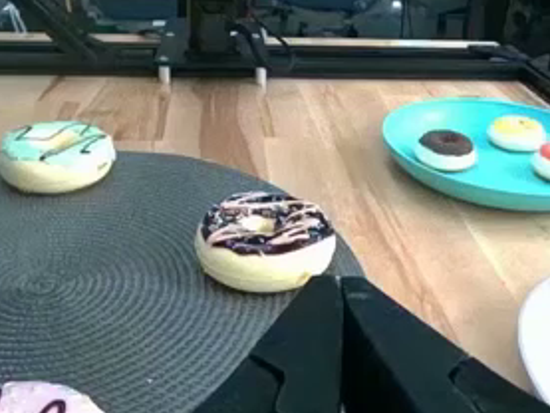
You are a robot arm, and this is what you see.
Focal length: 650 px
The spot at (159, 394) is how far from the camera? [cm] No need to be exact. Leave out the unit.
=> 31
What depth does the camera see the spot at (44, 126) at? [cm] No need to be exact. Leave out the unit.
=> 51
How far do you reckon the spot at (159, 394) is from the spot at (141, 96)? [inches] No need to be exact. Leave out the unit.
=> 17
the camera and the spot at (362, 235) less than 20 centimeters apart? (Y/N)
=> N
